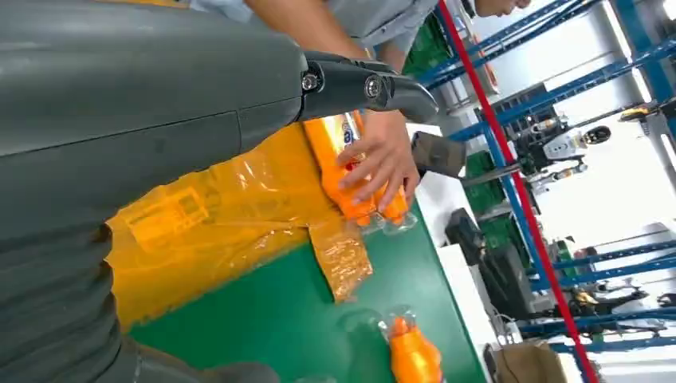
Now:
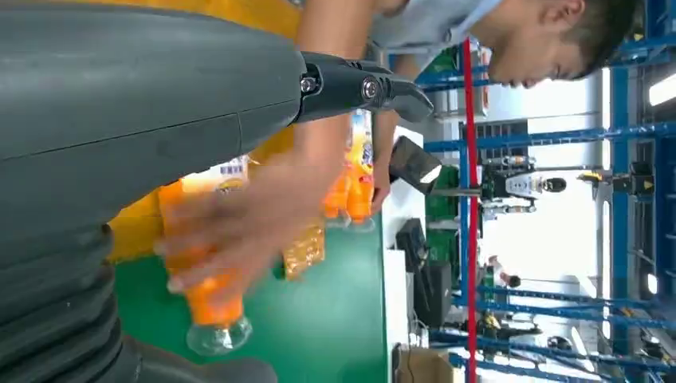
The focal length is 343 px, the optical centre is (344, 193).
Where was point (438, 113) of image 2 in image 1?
[450, 108]
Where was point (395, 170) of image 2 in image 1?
[421, 165]
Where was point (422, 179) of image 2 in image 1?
[451, 166]
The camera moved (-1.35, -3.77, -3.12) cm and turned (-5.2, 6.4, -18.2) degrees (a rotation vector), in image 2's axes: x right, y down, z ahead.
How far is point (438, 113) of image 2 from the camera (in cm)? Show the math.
Match in image 1: (450, 108)
Lens distortion: small
With the camera's turn undone = (450, 108) rotated by (5.2, -6.4, 18.2) degrees = (437, 109)
Shift in y = 109 − 113 = -4 px, too small to triangulate
Depth ≈ 376.3 cm
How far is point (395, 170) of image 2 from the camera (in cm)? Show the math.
Match in image 1: (421, 165)
Lens distortion: small
With the camera's turn undone = (421, 165) rotated by (5.2, -6.4, 18.2) degrees = (392, 154)
Shift in y = 154 − 170 = -16 px
Pixels from centre = 154 − 193 = -39 px
Depth = (focal length × move down − pixels from centre × move ahead) / shift = (343 × (-3.77) − (-39) × (-3.12)) / (-16) = (-1293.11 − 121.68) / (-16) = -1414.79 / (-16) = 88.4 cm
